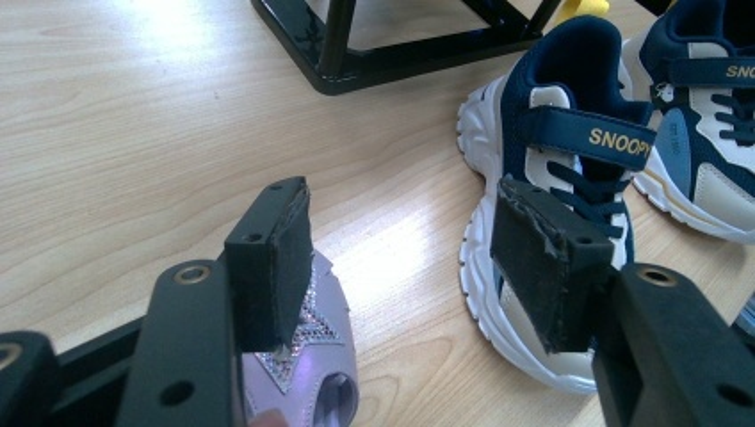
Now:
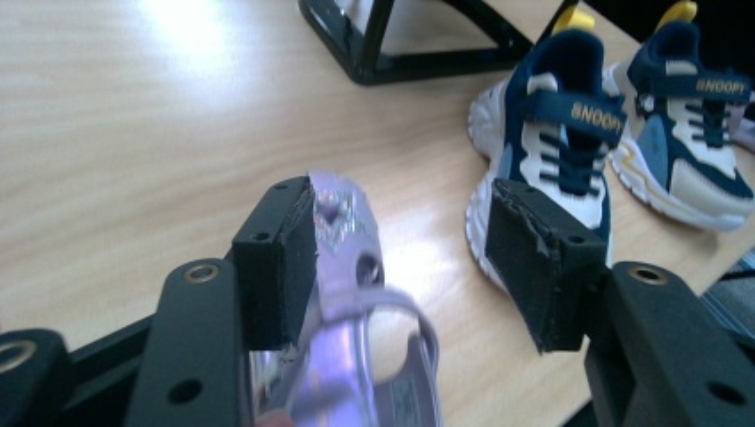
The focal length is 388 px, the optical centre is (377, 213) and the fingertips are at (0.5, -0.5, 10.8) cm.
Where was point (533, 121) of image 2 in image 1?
[539, 149]
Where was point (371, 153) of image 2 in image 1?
[341, 187]
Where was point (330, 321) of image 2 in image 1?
out of view
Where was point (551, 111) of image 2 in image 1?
[562, 137]
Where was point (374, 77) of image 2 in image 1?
[342, 83]
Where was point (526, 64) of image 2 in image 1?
[526, 66]
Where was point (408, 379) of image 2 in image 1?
out of view
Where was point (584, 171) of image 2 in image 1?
[604, 207]
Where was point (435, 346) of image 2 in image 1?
out of view
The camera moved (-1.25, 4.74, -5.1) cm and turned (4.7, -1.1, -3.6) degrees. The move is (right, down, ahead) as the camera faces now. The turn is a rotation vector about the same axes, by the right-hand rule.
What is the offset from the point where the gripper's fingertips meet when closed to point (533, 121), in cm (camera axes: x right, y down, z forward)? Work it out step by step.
Match in image 1: (539, 149)
Lens distortion: small
Without the rotation = (539, 149) rotated by (-4.7, 1.1, 3.6) degrees = (549, 191)
Shift in y = 191 − 121 = 70 px
Pixels from centre = 191 − 213 = -22 px
Depth = (focal length × move down − pixels from centre × move ahead) ÷ shift = (388 × 4.74 − (-22) × (-5.1)) ÷ 70 = (1839.12 − 112.2) ÷ 70 = 1726.92 ÷ 70 = 24.7 cm
Right of the camera = (x − centre x) × depth ÷ focal length = (533 − 377) × 24.7 ÷ 388 = 9.9 cm
Down from the camera = (y − centre y) × depth ÷ focal length = (121 − 213) × 24.7 ÷ 388 = -5.9 cm
Offset = (right, down, depth) − fingertips = (9.9, -5.9, 24.7) − (0.5, -0.5, 10.8) = (9.4, -5.4, 13.9) cm
Would closing now pinch that exact spot? no
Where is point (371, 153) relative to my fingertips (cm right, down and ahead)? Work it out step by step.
Match in image 1: (341, 187)
Lens distortion: small
Without the rotation = (341, 187) rotated by (-4.7, 1.1, 3.6) degrees = (349, 217)
Shift in y = 217 − 153 = 64 px
Pixels from centre = 217 − 213 = 4 px
Depth = (focal length × move down − pixels from centre × move ahead) ÷ shift = (388 × 4.74 − 4 × (-5.1)) ÷ 64 = (1839.12 − (-20.4)) ÷ 64 = 1859.52 ÷ 64 = 29.1 cm
Right of the camera = (x − centre x) × depth ÷ focal length = (371 − 377) × 29.1 ÷ 388 = -0.5 cm
Down from the camera = (y − centre y) × depth ÷ focal length = (153 − 213) × 29.1 ÷ 388 = -4.5 cm
Offset = (right, down, depth) − fingertips = (-0.5, -4.5, 29.1) − (0.5, -0.5, 10.8) = (-1.0, -4.0, 18.3) cm
Would closing now pinch that exact spot? no
